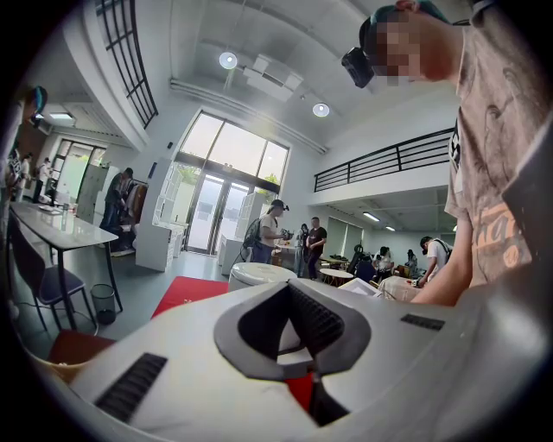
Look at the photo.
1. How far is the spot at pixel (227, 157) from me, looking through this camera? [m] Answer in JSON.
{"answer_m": 3.33}
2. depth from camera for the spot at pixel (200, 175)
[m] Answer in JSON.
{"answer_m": 3.02}
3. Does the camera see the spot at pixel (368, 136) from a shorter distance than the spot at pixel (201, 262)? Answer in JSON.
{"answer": false}
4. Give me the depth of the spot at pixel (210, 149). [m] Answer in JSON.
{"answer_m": 3.09}
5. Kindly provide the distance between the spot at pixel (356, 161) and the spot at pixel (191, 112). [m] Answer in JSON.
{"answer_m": 4.64}
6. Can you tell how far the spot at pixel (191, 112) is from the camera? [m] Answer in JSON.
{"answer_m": 2.49}
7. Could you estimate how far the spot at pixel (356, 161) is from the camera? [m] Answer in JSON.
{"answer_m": 3.05}
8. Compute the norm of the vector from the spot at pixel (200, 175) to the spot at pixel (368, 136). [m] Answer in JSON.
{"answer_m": 4.60}
